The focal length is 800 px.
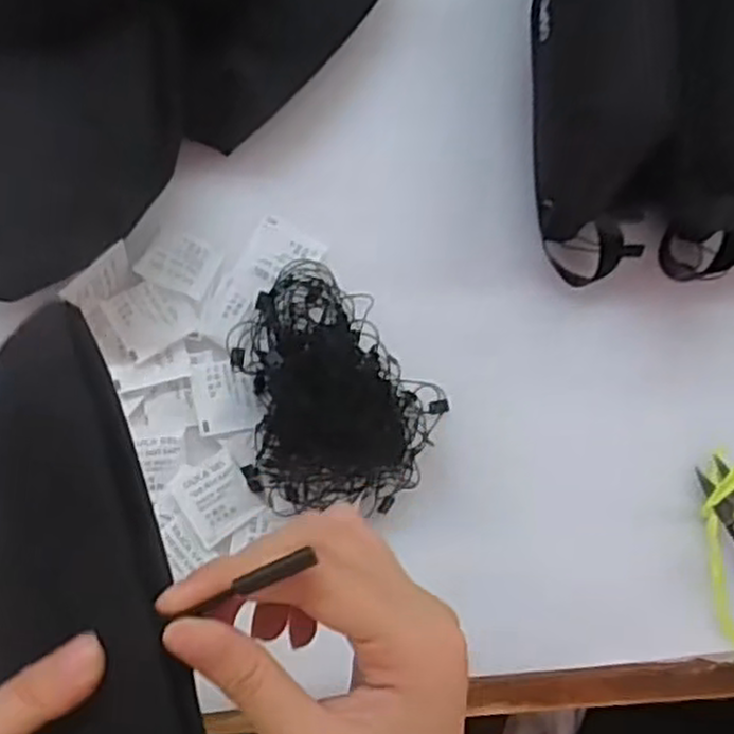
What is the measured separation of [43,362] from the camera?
9.12 inches

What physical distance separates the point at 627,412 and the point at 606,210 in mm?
108

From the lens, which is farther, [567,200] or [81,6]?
[567,200]

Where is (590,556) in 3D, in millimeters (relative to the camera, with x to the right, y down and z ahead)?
(119, 108, 472)

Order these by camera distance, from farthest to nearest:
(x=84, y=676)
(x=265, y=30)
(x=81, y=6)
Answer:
(x=265, y=30) → (x=81, y=6) → (x=84, y=676)

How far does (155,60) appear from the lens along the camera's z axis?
41.1 centimetres

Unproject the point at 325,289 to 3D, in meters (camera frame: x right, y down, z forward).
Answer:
(-0.026, -0.038, 0.457)

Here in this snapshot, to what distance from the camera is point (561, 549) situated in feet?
1.543

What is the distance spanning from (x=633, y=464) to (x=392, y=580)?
286 mm

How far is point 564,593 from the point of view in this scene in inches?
18.22

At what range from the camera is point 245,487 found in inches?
16.55

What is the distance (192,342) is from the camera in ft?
1.428

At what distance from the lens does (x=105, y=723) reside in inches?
8.57

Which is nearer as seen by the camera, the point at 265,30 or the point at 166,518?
the point at 166,518

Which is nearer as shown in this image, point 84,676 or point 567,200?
point 84,676

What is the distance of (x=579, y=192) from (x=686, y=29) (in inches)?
3.05

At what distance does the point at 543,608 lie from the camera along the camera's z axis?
0.458m

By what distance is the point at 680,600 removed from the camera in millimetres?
476

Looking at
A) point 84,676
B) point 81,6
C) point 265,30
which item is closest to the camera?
point 84,676

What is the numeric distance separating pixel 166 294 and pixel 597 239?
0.244m

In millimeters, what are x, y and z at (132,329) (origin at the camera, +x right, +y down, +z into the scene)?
(-125, -20, 425)

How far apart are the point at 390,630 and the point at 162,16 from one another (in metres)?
0.324

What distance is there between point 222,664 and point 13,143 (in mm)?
289
